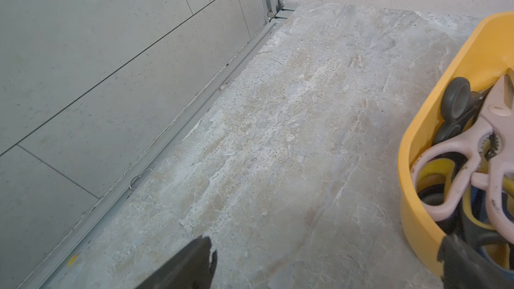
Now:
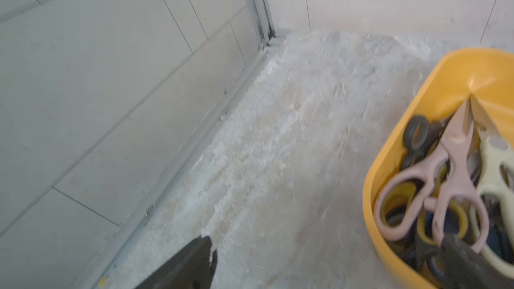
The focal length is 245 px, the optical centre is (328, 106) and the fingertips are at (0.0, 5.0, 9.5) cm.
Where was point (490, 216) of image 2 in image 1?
out of view
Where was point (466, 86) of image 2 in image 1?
[502, 61]
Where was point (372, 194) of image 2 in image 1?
[409, 167]
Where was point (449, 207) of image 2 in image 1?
[504, 185]
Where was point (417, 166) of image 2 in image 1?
[456, 139]
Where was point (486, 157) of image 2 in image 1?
out of view
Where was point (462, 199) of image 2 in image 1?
out of view
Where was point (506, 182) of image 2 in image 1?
out of view
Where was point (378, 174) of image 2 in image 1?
[412, 145]
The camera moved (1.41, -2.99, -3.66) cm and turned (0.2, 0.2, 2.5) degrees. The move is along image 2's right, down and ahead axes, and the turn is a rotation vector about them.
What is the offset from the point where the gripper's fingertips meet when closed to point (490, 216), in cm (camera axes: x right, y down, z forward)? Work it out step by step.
Match in image 1: out of view, so can't triangulate
Estimated depth ~ 18.2 cm
Right of the camera ~ 12.1 cm
Down from the camera ~ 7.6 cm
Offset = (right, down, depth) - fingertips = (12.1, 7.6, 18.2) - (0.0, 5.0, 9.5) = (12.1, 2.6, 8.7) cm
Between the fingers? no
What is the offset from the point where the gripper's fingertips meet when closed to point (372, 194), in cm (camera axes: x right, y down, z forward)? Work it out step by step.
Match in image 1: (409, 167)
Lens distortion: small
With the camera's turn undone = (409, 167) rotated by (-0.2, -0.2, -2.5) degrees = (411, 164)
Disparity in x = 411 - 372 = 39 px
Pixels from centre = 411 - 328 = 83 px
Depth = (focal length * move right - pixels from centre * move ahead) / disparity = (245 * 1.41 - 83 * (-3.66)) / 39 = (345.45 - (-303.78)) / 39 = 649.23 / 39 = 16.6 cm
Right of the camera ~ 3.0 cm
Down from the camera ~ 5.6 cm
Offset = (right, down, depth) - fingertips = (3.0, 5.6, 16.6) - (0.0, 5.0, 9.5) = (3.0, 0.6, 7.1) cm
Between the fingers? no
